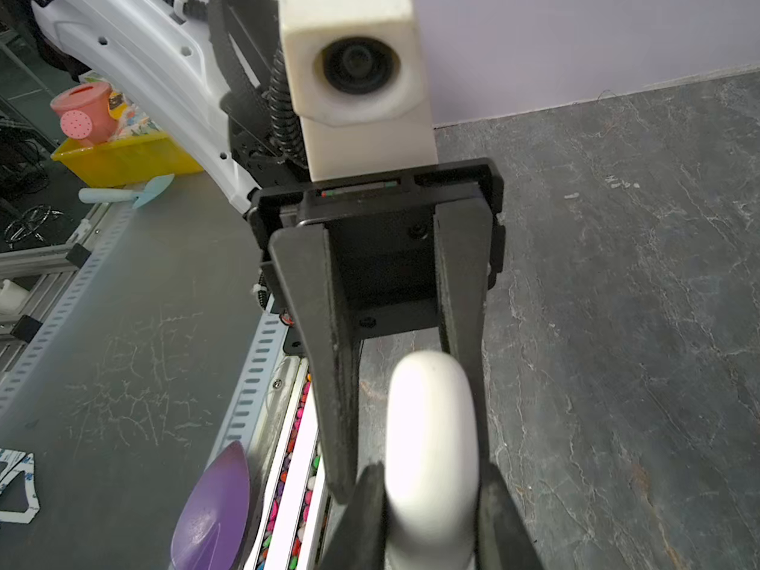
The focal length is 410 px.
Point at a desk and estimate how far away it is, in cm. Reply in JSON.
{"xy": [718, 285], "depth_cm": 36.6}
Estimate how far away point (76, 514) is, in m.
0.40
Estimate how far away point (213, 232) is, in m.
0.61
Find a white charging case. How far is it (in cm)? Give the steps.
Location: (429, 410)
Edge pixels: (384, 470), (479, 470)
Apparent size = 479 - 384 = 95 px
True size ≈ 2.0 cm
Depth = focal length × true size / apparent size = 410 × 2.0 / 95 = 8.6 cm
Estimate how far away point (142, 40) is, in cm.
26.5
